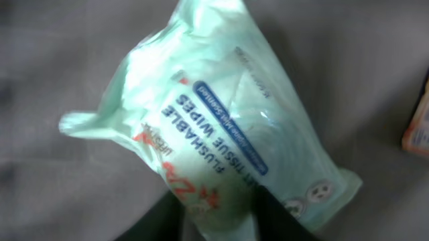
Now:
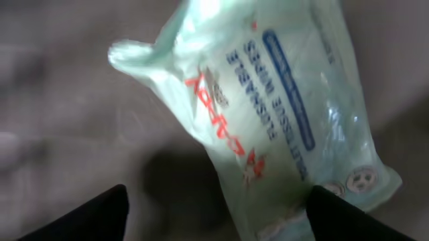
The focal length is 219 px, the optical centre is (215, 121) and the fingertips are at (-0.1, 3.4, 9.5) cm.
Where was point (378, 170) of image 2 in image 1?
[333, 180]
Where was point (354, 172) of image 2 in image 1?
[311, 186]
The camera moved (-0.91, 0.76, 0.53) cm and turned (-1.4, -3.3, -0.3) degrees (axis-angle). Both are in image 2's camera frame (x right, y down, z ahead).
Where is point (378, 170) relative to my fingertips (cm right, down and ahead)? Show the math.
Same point in image 1: (333, 180)
Lens distortion: small, but the parallax is too slight for a reliable depth
Depth ≈ 9.7 cm
Right of the camera = (x − centre x) × depth ÷ focal length = (378 − 215) × 9.7 ÷ 219 = 7.2 cm
Down from the camera = (y − centre y) × depth ÷ focal length = (170 − 121) × 9.7 ÷ 219 = 2.2 cm
Offset = (right, down, depth) − fingertips = (7.2, 2.2, 9.7) − (-0.1, 3.4, 9.5) = (7.3, -1.2, 0.2) cm
Between the fingers? no
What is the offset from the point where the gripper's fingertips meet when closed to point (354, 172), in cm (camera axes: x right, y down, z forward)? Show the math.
Same point in image 1: (311, 186)
Lens distortion: small
Corrected for the turn = (311, 186) rotated by (1.4, 3.3, 0.3) degrees = (325, 182)
Disparity in x = 325 − 354 = -29 px
Pixels from centre = 325 − 215 = 110 px
Depth = (focal length × move right − pixels from centre × move ahead) ÷ disparity = (219 × (-0.91) − 110 × 0.53) ÷ (-29) = (-199.29 − 58.3) ÷ (-29) = -257.59 ÷ (-29) = 8.9 cm
Right of the camera = (x − centre x) × depth ÷ focal length = (354 − 215) × 8.9 ÷ 219 = 5.6 cm
Down from the camera = (y − centre y) × depth ÷ focal length = (172 − 121) × 8.9 ÷ 219 = 2.1 cm
Offset = (right, down, depth) − fingertips = (5.6, 2.1, 8.9) − (-0.1, 3.4, 9.5) = (5.7, -1.3, -0.6) cm
Between the fingers? no
